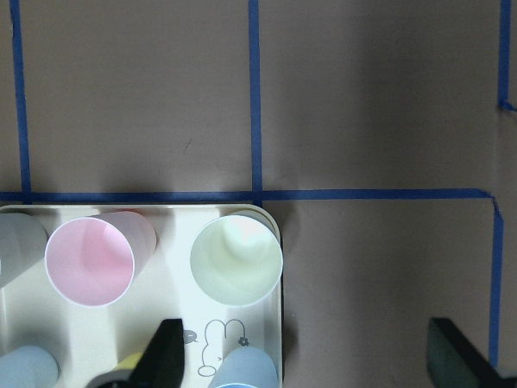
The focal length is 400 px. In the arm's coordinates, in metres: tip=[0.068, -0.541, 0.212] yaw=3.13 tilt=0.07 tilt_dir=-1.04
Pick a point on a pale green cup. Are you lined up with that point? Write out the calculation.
Pale green cup: pixel (235, 261)
Where the gripper would land: (301, 225)
Offset right in the picture ~ -0.068 m
Offset up in the picture ~ -0.035 m
Picture right, in the arm's axes = (cos(yaw), sin(yaw)) = (cos(3.13), sin(3.13)) = (-1.000, 0.012)
Picture up, in the arm's axes = (-sin(yaw), cos(yaw)) = (-0.012, -1.000)
Move = offset right * picture right + offset up * picture up = -0.068 * (-1.000, 0.012) + (-0.035) * (-0.012, -1.000) = (0.068, 0.034) m
Target = tip + move = (0.068, -0.541) + (0.068, 0.034) = (0.136, -0.507) m
Length of the move = sqrt(0.068**2 + 0.034**2) = 0.076 m
Lined up (within 0.02 m)? 0.076 >= 0.02, so no
